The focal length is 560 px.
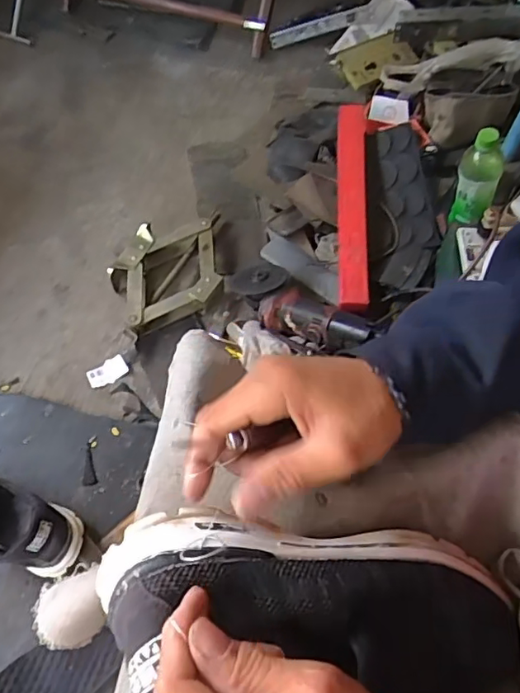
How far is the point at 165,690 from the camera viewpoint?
0.235 meters

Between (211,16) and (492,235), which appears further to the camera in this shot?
(211,16)

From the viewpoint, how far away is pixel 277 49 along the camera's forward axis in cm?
107.5

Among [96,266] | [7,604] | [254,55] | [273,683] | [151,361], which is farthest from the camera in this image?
[254,55]

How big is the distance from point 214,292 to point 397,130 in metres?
0.399

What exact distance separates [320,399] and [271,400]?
0.027 meters

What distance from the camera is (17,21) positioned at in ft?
3.601

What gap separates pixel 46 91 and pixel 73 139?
112 millimetres

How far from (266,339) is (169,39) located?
697 millimetres

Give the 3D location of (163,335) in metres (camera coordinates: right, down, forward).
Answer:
(-0.158, -0.018, 0.909)

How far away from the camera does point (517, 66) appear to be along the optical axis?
864 mm

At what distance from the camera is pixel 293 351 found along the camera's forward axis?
0.830 m

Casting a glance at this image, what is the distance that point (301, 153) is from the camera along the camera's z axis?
962 millimetres

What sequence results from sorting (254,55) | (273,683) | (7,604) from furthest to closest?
(254,55) → (7,604) → (273,683)

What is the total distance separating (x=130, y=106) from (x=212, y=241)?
39.0cm

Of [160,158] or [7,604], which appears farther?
[160,158]

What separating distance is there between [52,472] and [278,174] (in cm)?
61.0

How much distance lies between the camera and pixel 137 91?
3.713ft

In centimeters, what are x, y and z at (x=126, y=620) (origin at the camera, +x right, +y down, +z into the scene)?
(-6.7, 13.9, 28.1)

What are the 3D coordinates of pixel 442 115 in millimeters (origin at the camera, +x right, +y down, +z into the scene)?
(286, -362, 871)

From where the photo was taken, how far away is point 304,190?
934 millimetres

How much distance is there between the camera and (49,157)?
107.2 cm
